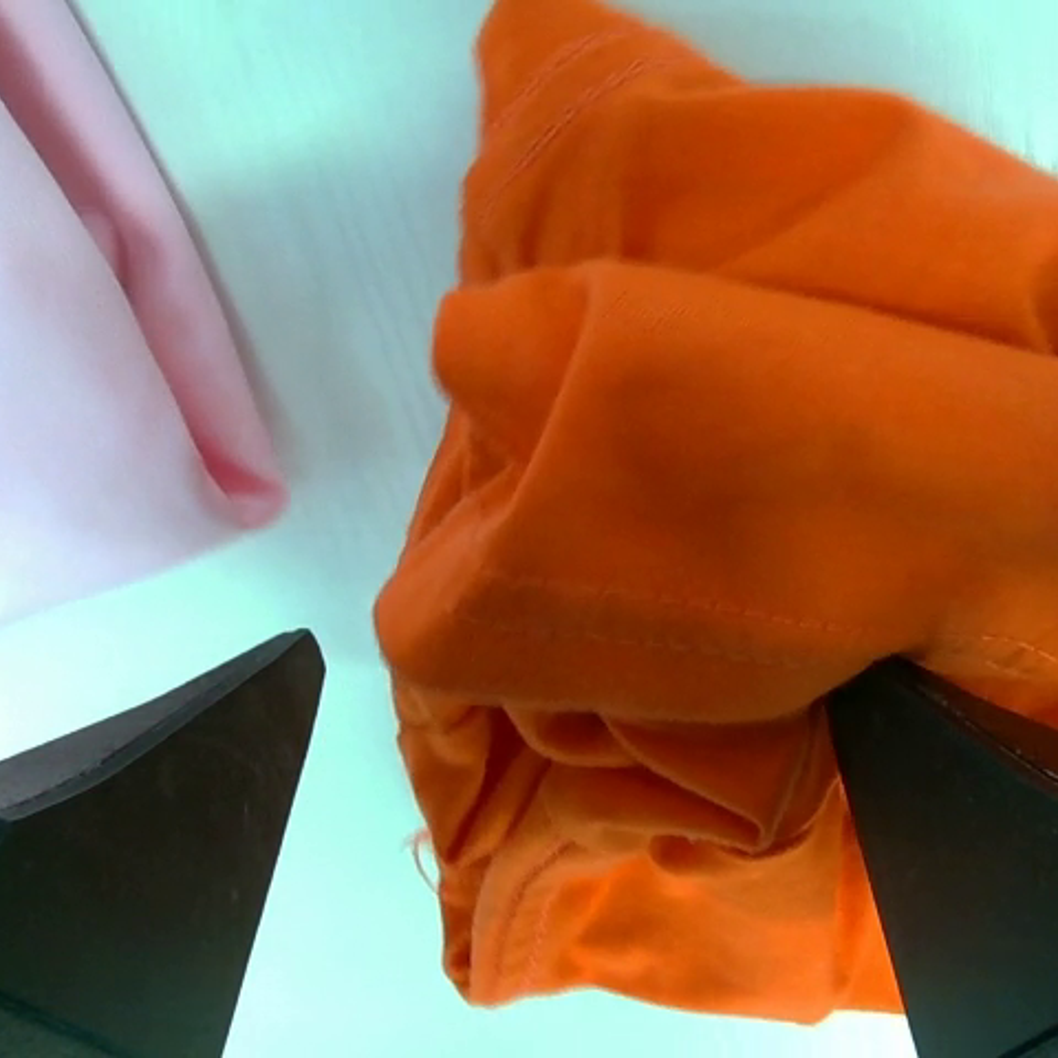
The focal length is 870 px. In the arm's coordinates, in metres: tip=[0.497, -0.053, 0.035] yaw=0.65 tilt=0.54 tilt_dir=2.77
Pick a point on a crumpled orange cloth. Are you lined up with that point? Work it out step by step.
Crumpled orange cloth: pixel (752, 444)
Spot straight below the gripper: (568, 642)
Gap right in the image ≈ 0.030 m
Gap up in the image ≈ 0.046 m
Image right, in the arm's axes = (cos(yaw), sin(yaw)) = (cos(0.65), sin(0.65)) = (0.796, 0.605)
Image up, in the arm's axes = (-sin(yaw), cos(yaw)) = (-0.605, 0.796)
Move = gap right · image right + gap up · image up = 0.030 · (0.796, 0.605) + 0.046 · (-0.605, 0.796) = (-0.004, 0.055) m
Goal = tip + move = (0.497, -0.053) + (-0.004, 0.055) = (0.493, 0.002) m
Distance to move = √((-0.004)² + 0.055²) = 0.055 m
Lined up (within 0.02 m)? 0.055 ≥ 0.02, so no
